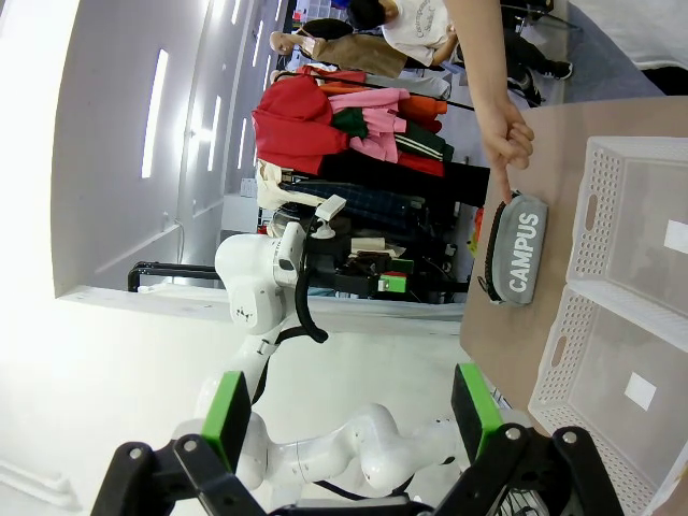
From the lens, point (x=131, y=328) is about 1717 millimeters away.
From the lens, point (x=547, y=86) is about 1587 millimeters away.
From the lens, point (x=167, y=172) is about 3055 millimeters away.
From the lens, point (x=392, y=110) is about 1687 millimeters away.
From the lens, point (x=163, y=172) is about 3000 millimeters away.
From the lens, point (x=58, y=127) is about 1485 millimeters away.
